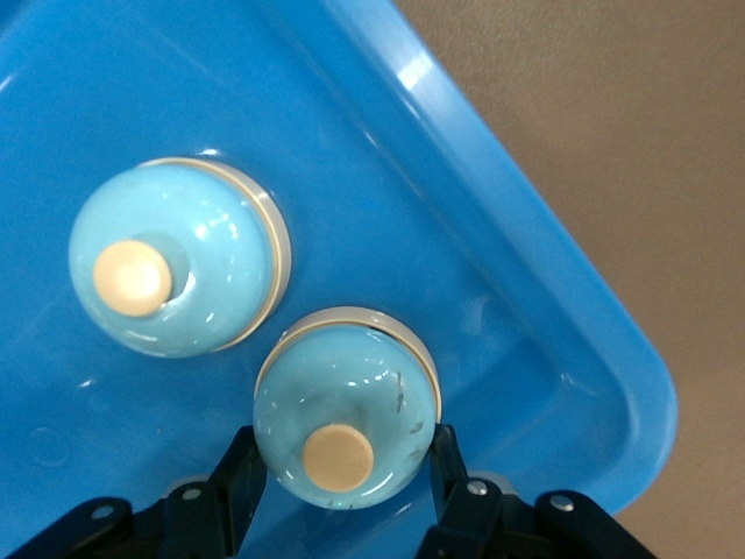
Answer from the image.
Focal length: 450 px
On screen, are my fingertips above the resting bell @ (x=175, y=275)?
No.

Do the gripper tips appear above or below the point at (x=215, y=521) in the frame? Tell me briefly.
In the frame, the gripper tips are above the point at (x=215, y=521).

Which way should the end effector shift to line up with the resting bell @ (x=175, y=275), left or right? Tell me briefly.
Relative to my fingers, the resting bell @ (x=175, y=275) is on my left.

